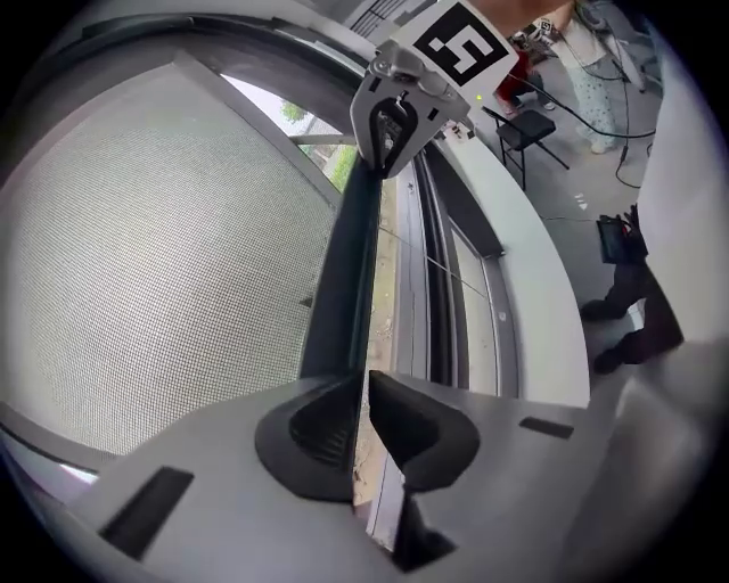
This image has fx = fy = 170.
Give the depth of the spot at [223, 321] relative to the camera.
about 26.9 cm
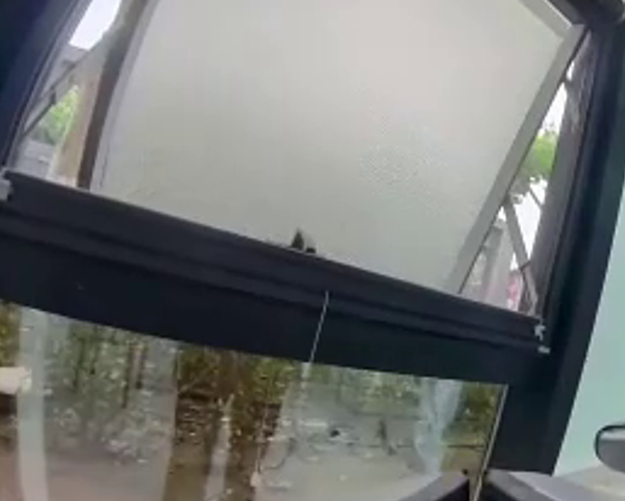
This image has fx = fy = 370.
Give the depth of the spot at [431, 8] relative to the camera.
about 67.1 cm
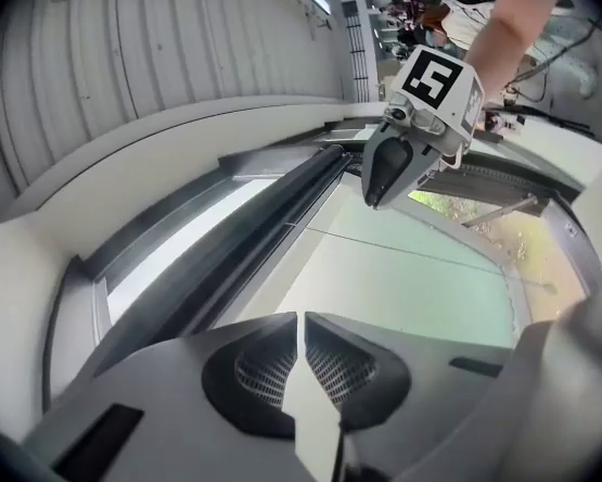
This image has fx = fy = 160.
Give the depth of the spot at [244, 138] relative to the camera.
about 97.9 cm
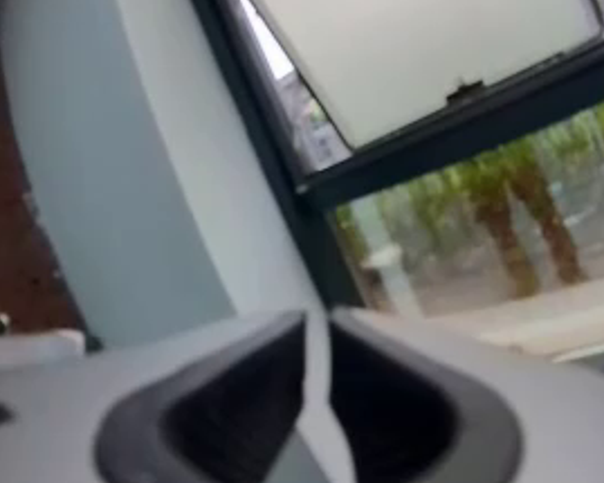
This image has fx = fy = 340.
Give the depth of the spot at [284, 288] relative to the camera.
about 81.1 cm
